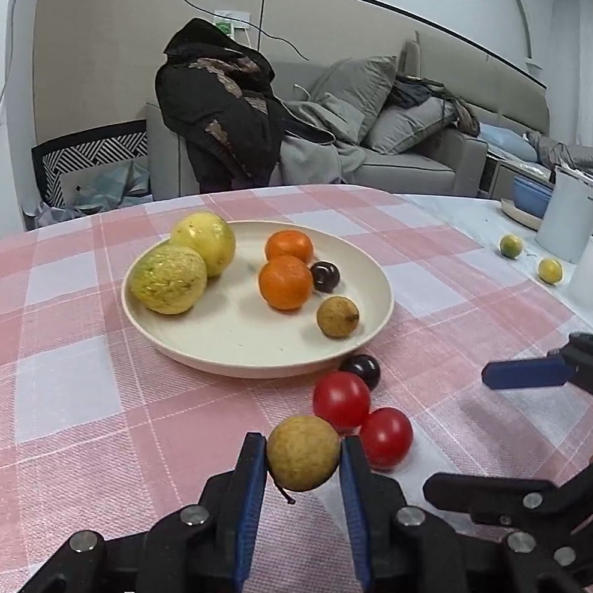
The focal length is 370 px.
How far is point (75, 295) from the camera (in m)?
0.274
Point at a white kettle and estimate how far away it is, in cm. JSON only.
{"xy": [570, 219], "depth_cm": 68.9}
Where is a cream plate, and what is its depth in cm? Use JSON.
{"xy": [234, 335], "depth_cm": 24.6}
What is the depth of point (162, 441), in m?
0.183
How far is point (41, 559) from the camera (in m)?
0.120
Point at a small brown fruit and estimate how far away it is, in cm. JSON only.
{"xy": [337, 316], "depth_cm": 24.1}
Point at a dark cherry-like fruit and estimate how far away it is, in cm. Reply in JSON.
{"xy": [324, 273], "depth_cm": 28.7}
